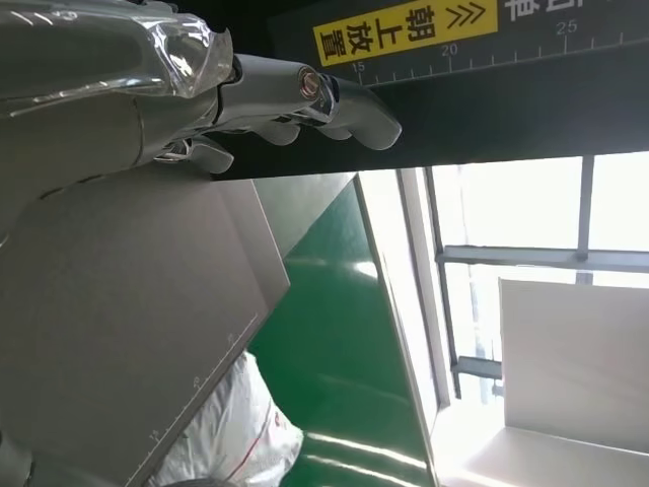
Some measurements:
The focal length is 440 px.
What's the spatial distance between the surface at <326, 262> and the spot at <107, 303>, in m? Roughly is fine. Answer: 0.4
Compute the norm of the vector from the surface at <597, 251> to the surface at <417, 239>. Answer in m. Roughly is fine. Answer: 1.0
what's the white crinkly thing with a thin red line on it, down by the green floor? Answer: a white plastic sack
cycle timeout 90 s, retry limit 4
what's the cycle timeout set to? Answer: The cycle timeout is set to 90 s.
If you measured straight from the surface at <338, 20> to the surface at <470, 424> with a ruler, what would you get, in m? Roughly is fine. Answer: 3.4
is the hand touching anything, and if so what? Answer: looks like the dark panel with ruler marks
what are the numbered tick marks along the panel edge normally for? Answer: measuring length
